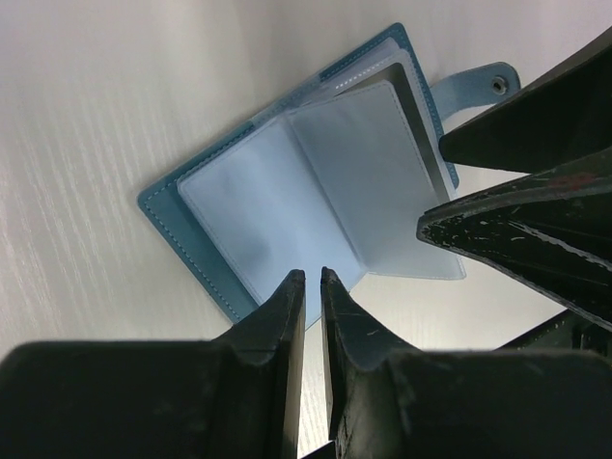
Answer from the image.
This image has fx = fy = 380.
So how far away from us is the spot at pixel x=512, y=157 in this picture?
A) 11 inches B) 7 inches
B
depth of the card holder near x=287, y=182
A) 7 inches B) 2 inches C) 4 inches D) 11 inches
A
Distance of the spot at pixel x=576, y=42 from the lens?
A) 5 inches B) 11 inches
B
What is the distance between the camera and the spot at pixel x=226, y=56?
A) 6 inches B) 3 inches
A
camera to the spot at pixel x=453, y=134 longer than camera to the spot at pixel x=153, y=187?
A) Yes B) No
A
